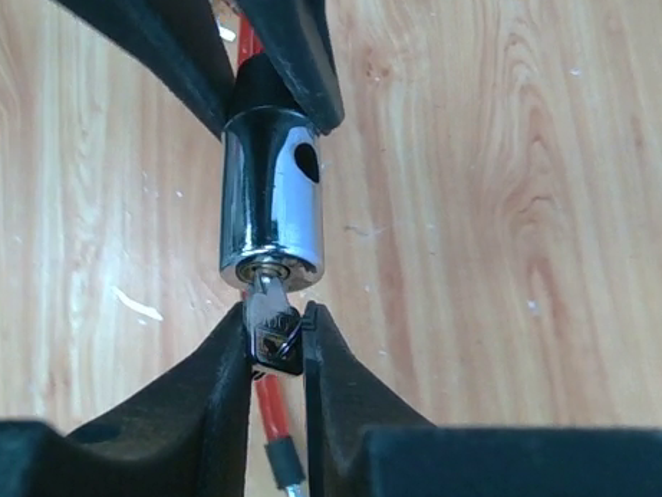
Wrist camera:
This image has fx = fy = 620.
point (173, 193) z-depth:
38.7 centimeters
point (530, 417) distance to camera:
37.4 centimeters
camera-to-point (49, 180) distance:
38.4 centimeters
